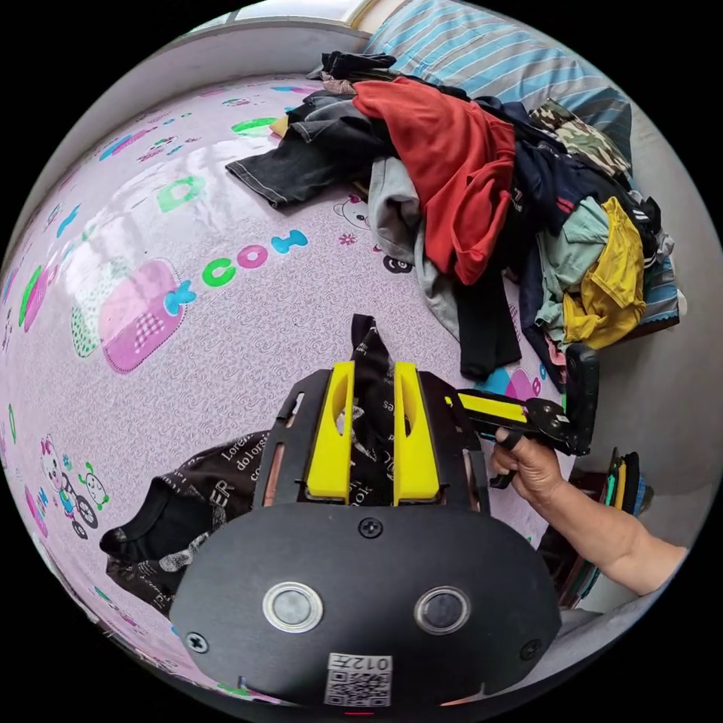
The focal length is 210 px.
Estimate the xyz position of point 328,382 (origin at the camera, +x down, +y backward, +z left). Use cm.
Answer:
(0.7, -10.6, 1.7)

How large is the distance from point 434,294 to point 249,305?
24.6 cm

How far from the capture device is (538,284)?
0.358 metres

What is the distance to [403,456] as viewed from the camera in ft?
0.238

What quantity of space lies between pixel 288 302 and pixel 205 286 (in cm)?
10.5

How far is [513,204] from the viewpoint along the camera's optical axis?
271mm

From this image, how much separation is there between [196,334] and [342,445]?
0.215 metres

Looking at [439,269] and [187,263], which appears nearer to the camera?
[187,263]

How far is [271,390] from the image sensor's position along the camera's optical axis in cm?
20.8

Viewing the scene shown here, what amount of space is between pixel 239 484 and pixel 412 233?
38.9cm

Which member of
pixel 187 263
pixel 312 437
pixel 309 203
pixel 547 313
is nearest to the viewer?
pixel 312 437

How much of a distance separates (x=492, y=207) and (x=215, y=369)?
0.372 meters

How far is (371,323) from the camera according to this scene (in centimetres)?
24.0

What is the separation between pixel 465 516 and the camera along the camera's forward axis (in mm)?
47

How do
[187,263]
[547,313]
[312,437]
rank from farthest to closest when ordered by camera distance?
[547,313] > [187,263] > [312,437]

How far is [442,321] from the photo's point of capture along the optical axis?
0.294 metres

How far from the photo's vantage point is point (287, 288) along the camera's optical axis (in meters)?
0.229

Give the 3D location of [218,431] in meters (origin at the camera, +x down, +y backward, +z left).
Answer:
(0.065, -0.181, 0.147)

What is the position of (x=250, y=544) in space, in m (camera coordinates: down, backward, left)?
(0.047, -0.040, 0.030)

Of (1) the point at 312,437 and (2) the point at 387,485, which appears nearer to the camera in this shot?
(1) the point at 312,437

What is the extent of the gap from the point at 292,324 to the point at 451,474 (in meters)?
0.212

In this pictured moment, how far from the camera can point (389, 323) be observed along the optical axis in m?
0.267

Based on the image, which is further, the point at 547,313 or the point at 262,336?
the point at 547,313
